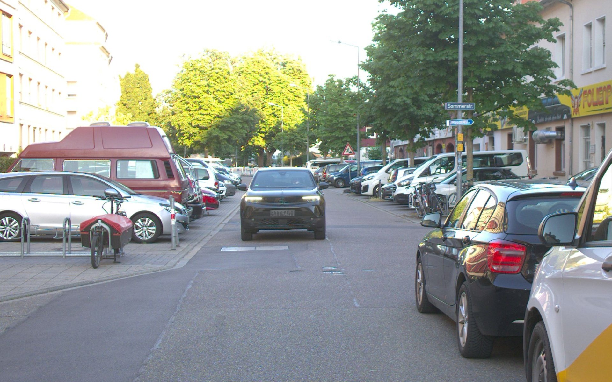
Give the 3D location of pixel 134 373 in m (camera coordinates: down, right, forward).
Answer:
(1.40, -1.28, 8.25)

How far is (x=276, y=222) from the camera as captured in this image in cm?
2242

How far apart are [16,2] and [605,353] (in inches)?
2422

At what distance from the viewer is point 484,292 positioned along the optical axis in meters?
8.27

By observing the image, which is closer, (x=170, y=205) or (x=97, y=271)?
(x=97, y=271)

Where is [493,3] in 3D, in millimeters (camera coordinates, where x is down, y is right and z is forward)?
(-5299, 5504, 31716)

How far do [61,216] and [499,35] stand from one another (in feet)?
52.7

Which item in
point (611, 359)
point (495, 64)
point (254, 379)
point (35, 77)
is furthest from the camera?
point (35, 77)

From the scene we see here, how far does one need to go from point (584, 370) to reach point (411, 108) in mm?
41754

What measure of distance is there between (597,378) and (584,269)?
55 centimetres

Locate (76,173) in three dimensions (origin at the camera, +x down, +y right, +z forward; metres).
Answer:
(-0.27, -4.67, 22.43)

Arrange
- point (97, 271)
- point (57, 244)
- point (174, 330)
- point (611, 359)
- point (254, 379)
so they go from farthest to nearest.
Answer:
point (57, 244), point (97, 271), point (174, 330), point (254, 379), point (611, 359)

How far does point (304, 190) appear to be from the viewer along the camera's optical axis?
74.2 feet

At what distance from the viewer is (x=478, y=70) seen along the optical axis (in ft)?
109

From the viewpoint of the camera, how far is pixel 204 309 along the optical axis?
11965mm

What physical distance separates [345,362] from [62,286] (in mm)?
6854

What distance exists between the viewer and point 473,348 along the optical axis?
28.3ft

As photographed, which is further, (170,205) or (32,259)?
(170,205)

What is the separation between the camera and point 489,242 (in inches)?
335

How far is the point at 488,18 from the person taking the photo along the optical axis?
34.1 metres

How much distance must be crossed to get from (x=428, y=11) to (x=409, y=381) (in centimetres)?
2552

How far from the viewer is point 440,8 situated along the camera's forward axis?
105 feet

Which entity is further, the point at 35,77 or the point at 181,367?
the point at 35,77
